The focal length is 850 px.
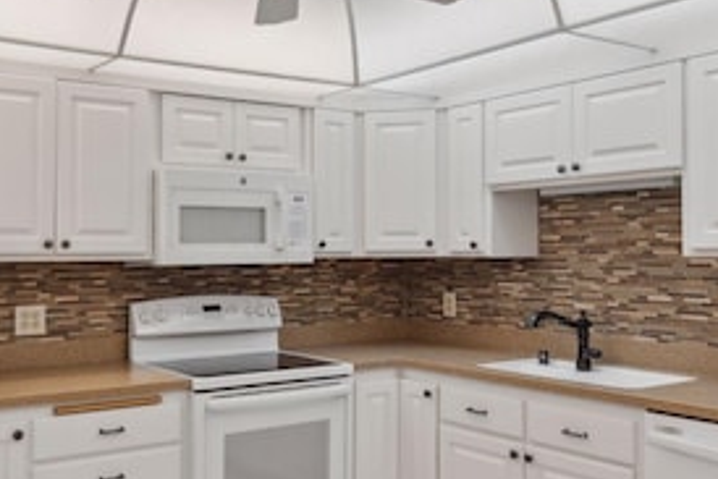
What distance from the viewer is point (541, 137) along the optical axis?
3.72m

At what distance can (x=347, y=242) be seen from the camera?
4.12m

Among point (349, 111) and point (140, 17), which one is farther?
point (349, 111)

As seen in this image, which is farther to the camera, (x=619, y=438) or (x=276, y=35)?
(x=276, y=35)

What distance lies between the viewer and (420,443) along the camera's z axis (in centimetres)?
374

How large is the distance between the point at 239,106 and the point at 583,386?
1839mm

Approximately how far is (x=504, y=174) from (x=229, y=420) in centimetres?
163

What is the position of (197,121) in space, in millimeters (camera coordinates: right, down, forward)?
(-697, -502, 3609)

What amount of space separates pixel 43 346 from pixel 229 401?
86cm

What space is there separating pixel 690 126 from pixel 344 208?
1566mm

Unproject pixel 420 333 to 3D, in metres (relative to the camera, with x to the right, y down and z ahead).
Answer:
(0.32, 0.52, 4.67)

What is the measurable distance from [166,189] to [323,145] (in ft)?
2.97

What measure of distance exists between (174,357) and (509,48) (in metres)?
1.95

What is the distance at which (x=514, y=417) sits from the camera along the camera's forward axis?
131 inches

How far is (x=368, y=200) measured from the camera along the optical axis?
4163mm

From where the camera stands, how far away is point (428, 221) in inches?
164

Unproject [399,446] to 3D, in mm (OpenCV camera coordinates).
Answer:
(172, 931, 3831)

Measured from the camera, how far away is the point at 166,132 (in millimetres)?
3502

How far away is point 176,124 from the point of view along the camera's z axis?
3.54 metres

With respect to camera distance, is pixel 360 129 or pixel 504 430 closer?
pixel 504 430

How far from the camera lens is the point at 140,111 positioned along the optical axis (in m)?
3.42
